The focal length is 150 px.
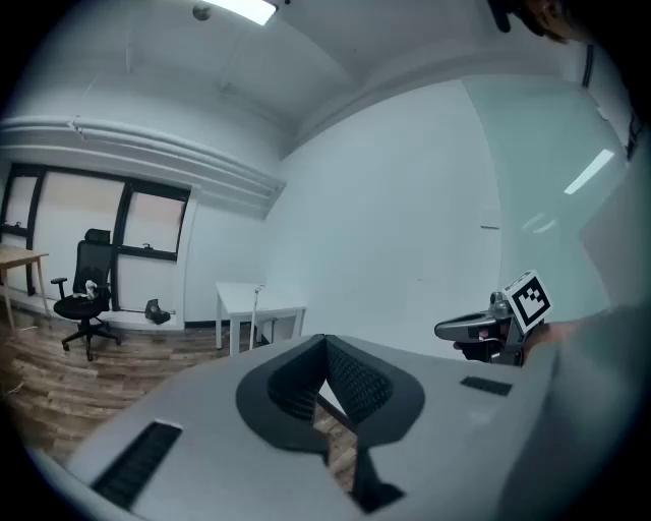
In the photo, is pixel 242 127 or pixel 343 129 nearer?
pixel 343 129

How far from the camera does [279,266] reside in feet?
5.42

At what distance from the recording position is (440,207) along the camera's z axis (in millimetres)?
631

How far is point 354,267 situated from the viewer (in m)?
0.96

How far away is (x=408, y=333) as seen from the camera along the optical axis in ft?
2.21

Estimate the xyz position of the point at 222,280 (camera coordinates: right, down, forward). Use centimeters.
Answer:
(-138.0, 27.9, 183.0)

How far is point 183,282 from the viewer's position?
147.5 cm

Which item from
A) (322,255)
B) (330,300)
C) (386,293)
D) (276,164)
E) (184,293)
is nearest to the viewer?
(386,293)

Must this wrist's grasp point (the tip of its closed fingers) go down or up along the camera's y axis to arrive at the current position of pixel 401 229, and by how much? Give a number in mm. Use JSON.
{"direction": "up", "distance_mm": 216}

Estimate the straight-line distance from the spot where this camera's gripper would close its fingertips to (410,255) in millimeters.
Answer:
749

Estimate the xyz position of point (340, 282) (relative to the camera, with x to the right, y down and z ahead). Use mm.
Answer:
(100, 155, 1029)

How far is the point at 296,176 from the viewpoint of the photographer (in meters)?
1.66

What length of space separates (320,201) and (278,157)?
1.47m

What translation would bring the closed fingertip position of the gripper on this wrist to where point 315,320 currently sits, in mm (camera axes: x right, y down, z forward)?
(-82, 418, 1038)

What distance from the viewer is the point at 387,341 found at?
742mm

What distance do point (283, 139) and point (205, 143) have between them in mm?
1164

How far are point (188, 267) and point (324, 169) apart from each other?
1927mm

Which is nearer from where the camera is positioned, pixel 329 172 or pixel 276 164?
pixel 329 172

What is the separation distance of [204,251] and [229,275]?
0.45 metres

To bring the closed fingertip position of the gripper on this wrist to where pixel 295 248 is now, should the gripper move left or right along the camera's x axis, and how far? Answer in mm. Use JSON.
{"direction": "left", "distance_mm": 296}

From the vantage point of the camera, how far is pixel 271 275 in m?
1.76

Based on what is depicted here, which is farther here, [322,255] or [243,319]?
[322,255]

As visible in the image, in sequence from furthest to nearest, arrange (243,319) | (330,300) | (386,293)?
(330,300) > (243,319) > (386,293)

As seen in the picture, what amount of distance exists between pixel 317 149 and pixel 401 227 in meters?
1.31

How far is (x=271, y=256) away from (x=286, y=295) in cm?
60.0

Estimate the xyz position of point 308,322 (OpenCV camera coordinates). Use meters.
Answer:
(-0.136, 0.511, 1.200)

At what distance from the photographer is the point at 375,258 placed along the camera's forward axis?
0.86 meters
